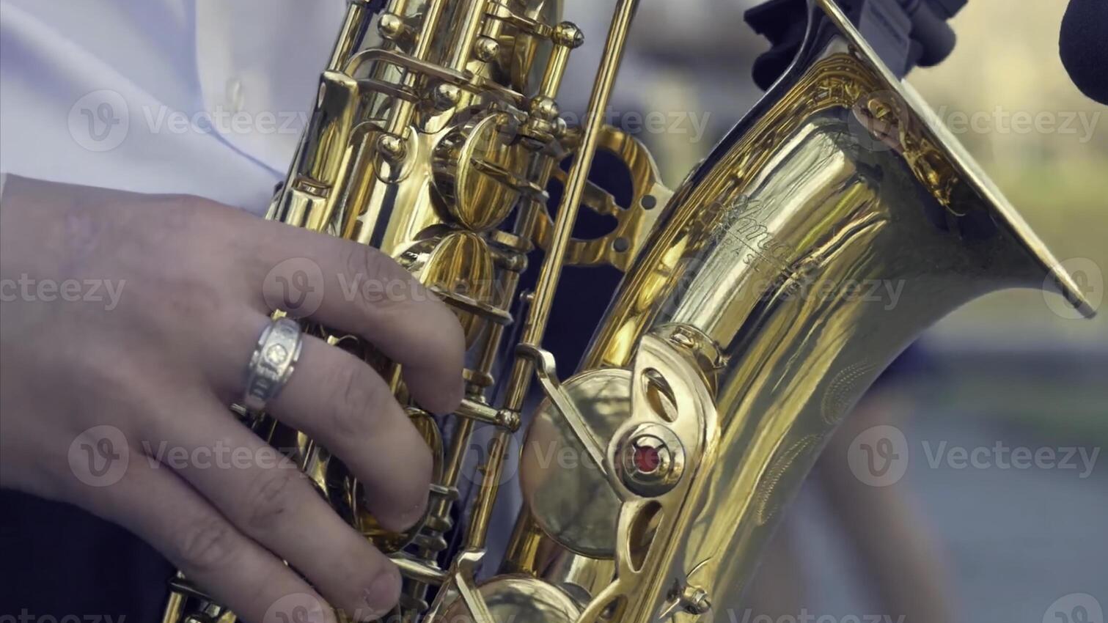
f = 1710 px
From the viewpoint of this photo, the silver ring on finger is 371mm away.
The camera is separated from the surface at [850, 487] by 618mm.
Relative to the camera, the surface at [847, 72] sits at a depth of 460mm.
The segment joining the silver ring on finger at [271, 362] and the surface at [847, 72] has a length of 179mm.
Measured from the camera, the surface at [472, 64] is 459mm away.
